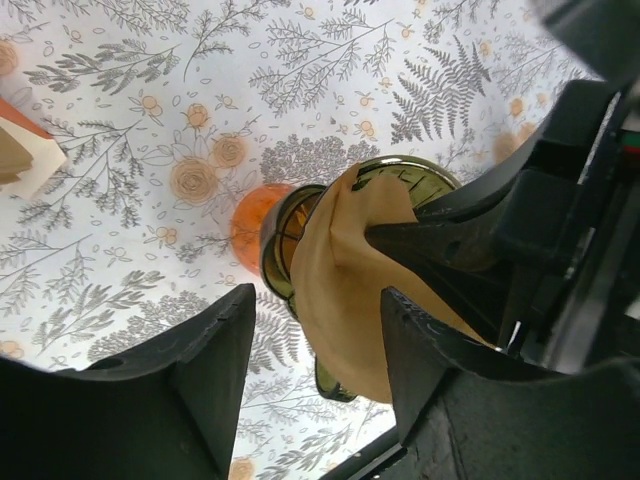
The range from the camera to the point at (362, 361) is 0.165 m.
The range from the camera to the point at (555, 80) is 0.494 m.
The range from the camera to the point at (140, 128) is 0.318 m.
